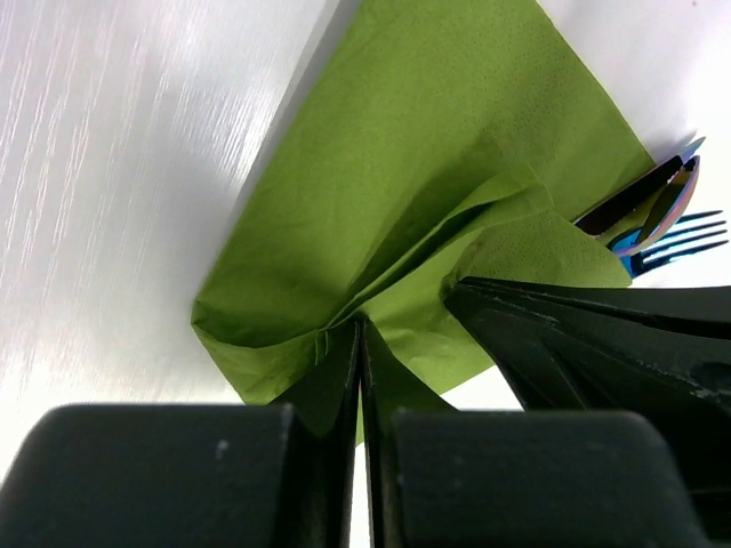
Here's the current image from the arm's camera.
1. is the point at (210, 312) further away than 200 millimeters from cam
No.
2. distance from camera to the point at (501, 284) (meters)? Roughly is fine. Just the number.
0.15
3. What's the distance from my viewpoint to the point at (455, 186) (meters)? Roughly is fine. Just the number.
0.14
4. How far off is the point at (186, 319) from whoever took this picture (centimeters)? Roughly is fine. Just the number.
12
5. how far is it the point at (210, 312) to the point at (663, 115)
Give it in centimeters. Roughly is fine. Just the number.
19
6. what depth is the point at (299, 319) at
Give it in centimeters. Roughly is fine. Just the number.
14
